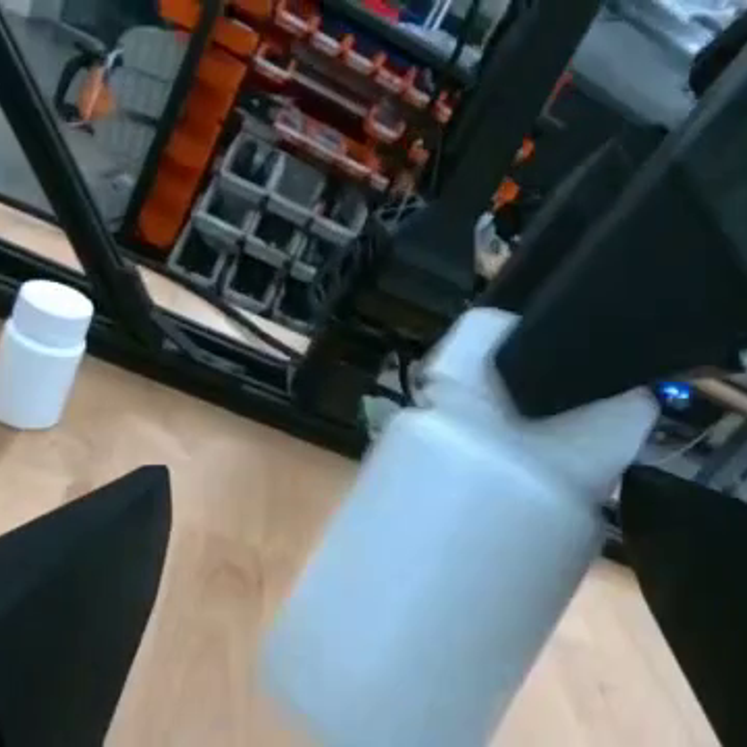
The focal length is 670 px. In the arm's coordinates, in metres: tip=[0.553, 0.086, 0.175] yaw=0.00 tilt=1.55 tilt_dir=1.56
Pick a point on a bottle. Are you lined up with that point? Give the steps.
Bottle: at (44, 333)
Where the gripper would land if lowered vertically: (391, 491)
Gap right in the image ≈ -0.116 m
Gap up in the image ≈ 0.216 m
Image right, in the arm's axes = (cos(yaw), sin(yaw)) = (cos(0.00), sin(0.00)) = (1.000, 0.000)
Image up, in the arm's axes = (-sin(yaw), cos(yaw)) = (0.000, 1.000)
Move = gap right × image right + gap up × image up = -0.116 × (1.000, 0.000) + 0.216 × (0.000, 1.000) = (-0.116, 0.216) m
Target = tip + move = (0.553, 0.086) + (-0.116, 0.216) = (0.437, 0.302) m
Distance to move = √((-0.116)² + 0.216²) = 0.245 m
Lined up (within 0.02 m)? 0.245 ≥ 0.02, so no
